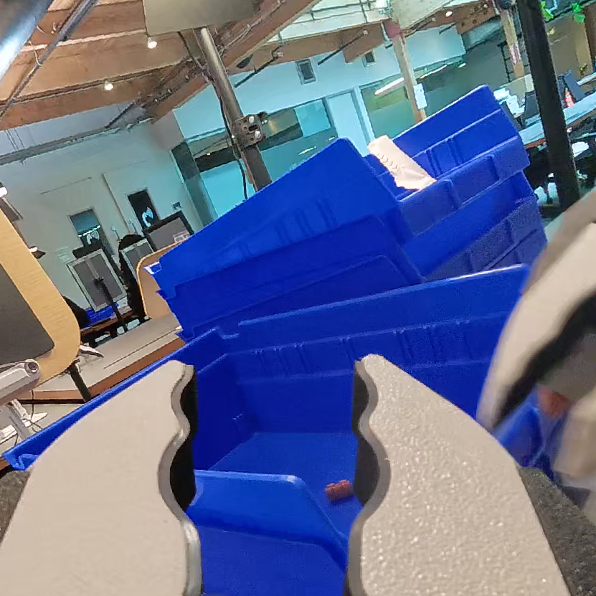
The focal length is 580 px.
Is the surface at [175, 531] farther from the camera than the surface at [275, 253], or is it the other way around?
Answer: That's the surface at [275, 253].
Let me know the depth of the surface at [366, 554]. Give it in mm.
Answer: Looks like 73 mm.
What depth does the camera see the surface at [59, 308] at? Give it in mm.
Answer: 557 mm.
